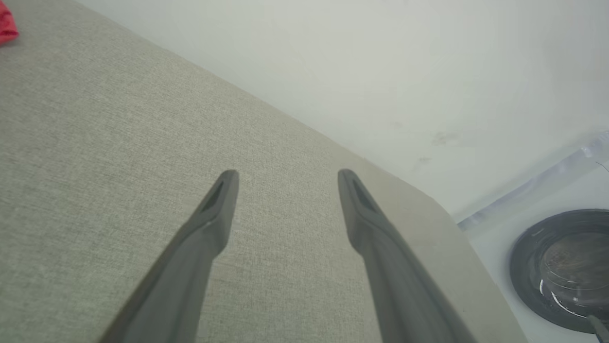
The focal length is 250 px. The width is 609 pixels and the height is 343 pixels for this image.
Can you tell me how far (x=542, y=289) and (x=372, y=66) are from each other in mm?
1130

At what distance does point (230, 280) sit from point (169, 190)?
87 mm

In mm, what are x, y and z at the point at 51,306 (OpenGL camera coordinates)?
(-132, -71, -122)

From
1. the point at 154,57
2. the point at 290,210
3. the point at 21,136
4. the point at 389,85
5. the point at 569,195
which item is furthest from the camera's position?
the point at 569,195

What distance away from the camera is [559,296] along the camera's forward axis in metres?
0.971

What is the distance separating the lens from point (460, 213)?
1.169 meters

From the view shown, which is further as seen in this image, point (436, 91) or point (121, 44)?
point (436, 91)

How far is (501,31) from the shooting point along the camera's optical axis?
1.998ft

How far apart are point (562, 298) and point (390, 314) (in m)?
1.418

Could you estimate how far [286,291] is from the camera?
0.212 meters

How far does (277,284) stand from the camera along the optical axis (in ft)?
0.691

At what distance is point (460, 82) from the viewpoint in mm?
695

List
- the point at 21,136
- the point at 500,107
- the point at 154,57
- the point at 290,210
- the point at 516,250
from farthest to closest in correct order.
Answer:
the point at 516,250, the point at 500,107, the point at 154,57, the point at 290,210, the point at 21,136

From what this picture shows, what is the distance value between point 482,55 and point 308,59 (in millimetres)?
464

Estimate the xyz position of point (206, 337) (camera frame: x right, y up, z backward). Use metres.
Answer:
(-0.062, -0.105, -0.159)

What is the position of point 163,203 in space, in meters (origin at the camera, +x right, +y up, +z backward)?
(-0.110, -0.025, -0.192)

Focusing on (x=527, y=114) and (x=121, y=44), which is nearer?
(x=121, y=44)

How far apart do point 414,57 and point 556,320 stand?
1.198 metres

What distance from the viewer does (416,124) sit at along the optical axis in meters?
0.776

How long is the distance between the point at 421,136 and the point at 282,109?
456 millimetres

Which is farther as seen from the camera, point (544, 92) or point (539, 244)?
point (539, 244)

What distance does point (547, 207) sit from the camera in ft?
3.033

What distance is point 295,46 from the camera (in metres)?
0.566
